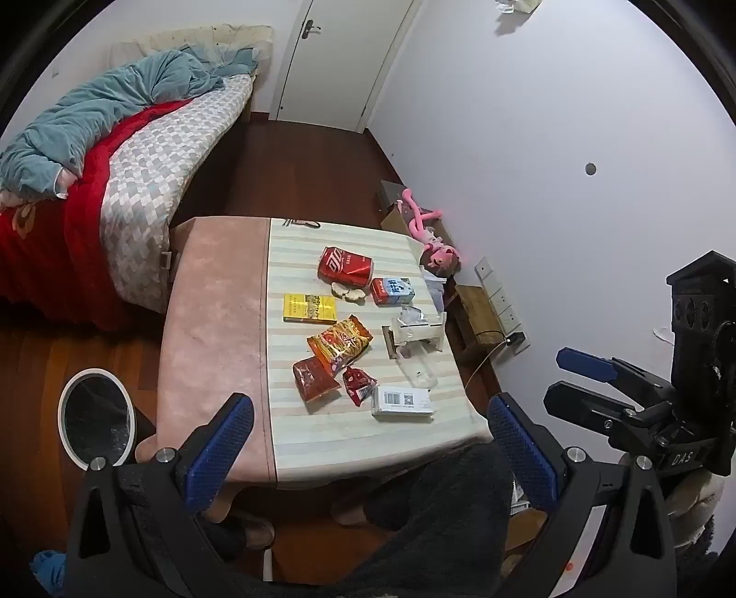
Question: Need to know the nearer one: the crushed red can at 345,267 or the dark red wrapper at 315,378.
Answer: The dark red wrapper

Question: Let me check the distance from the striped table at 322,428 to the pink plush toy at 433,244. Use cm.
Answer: 99.9 centimeters

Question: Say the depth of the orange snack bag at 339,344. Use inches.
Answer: 19.5 inches

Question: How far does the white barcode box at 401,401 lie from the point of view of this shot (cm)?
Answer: 45.4 centimeters

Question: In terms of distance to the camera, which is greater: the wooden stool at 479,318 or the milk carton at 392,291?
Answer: The wooden stool

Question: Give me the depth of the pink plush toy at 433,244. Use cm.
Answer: 121.4 centimeters

